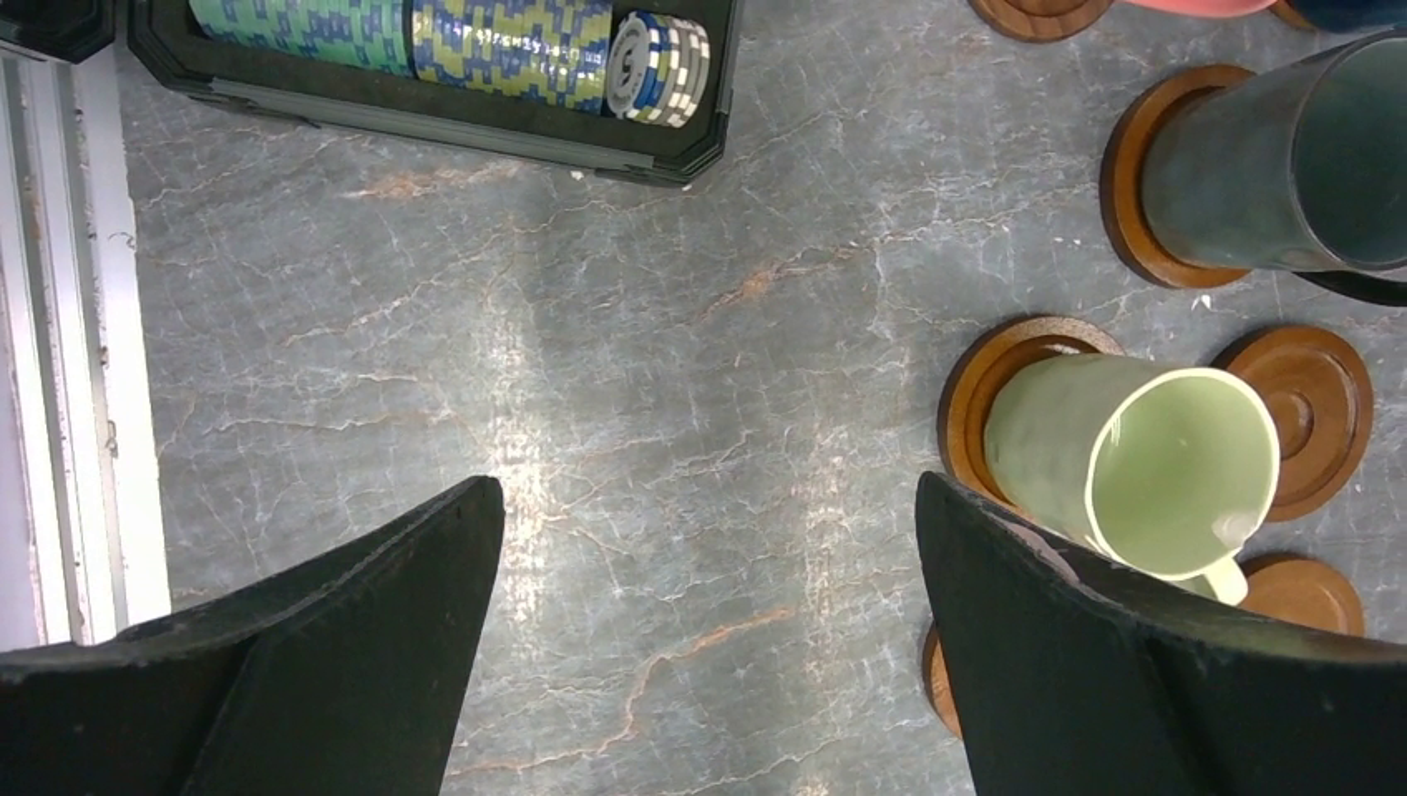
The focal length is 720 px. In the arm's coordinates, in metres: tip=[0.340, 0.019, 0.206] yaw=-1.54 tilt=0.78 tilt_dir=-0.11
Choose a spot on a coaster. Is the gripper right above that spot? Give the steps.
Coaster: at (1296, 364)
Going straight down, the gripper lands at: (652, 392)
Offset right in the picture ≈ 0.348 m
Offset up in the picture ≈ 0.007 m
Picture right, in the arm's axes = (cos(yaw), sin(yaw)) = (cos(-1.54), sin(-1.54)) = (0.031, -1.000)
Picture up, in the arm's axes = (-sin(yaw), cos(yaw)) = (1.000, 0.031)
Move = offset right × picture right + offset up × picture up = 0.348 × (0.031, -1.000) + 0.007 × (1.000, 0.031) = (0.018, -0.348) m
New position = tip + move = (0.340, 0.019) + (0.018, -0.348) = (0.358, -0.329) m
Distance to move = √(0.018² + (-0.348)²) = 0.348 m
Lined up (within 0.02 m)? 0.348 ≥ 0.02, so no
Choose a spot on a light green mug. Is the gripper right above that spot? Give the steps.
Light green mug: at (1130, 440)
Going straight down, the gripper lands at: (652, 392)
Offset right in the picture ≈ 0.233 m
Offset up in the picture ≈ -0.027 m
Picture right, in the arm's axes = (cos(yaw), sin(yaw)) = (cos(-1.54), sin(-1.54)) = (0.031, -1.000)
Picture up, in the arm's axes = (-sin(yaw), cos(yaw)) = (1.000, 0.031)
Move = offset right × picture right + offset up × picture up = 0.233 × (0.031, -1.000) + (-0.027) × (1.000, 0.031) = (-0.020, -0.234) m
New position = tip + move = (0.340, 0.019) + (-0.020, -0.234) = (0.320, -0.215) m
Distance to move = √((-0.020)² + (-0.234)²) = 0.235 m
Lined up (within 0.02 m)? 0.235 ≥ 0.02, so no
